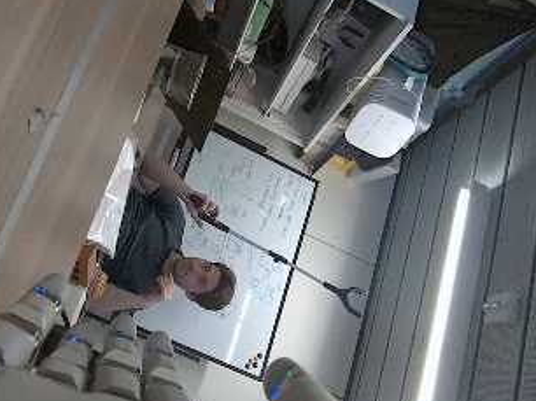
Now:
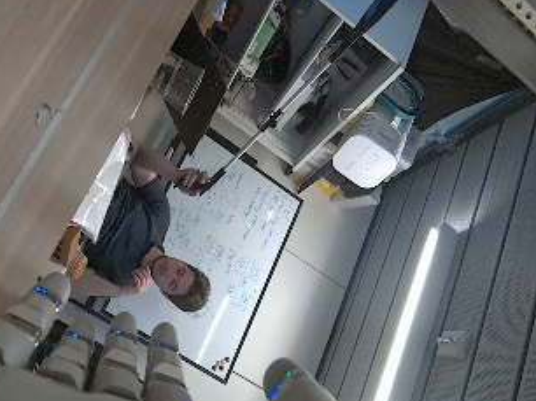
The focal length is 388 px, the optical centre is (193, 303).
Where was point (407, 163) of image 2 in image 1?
[425, 125]
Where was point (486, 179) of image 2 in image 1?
[514, 129]
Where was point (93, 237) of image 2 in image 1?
[110, 251]
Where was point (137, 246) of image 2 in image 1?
[155, 253]
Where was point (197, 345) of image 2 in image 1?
[225, 344]
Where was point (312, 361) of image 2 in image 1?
[347, 349]
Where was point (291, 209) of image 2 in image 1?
[307, 192]
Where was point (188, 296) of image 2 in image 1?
[218, 291]
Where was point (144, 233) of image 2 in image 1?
[161, 240]
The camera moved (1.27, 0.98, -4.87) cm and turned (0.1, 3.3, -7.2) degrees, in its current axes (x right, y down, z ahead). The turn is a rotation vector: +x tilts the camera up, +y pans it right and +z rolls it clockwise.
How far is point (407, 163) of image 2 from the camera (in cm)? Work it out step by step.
Match in image 1: (425, 125)
Lens distortion: small, but non-square pixels can throw off triangulation
Estimated depth ≈ 227.0 cm
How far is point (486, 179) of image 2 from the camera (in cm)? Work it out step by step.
Match in image 1: (514, 129)
Lens distortion: small, but non-square pixels can throw off triangulation
Estimated depth ≈ 209.4 cm
